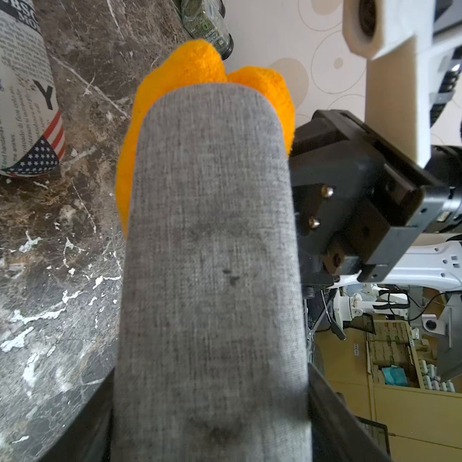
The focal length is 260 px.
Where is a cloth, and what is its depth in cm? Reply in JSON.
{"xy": [211, 398], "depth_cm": 7.0}
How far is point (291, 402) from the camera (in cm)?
7.2
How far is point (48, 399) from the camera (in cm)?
18.3
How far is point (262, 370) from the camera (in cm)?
7.2
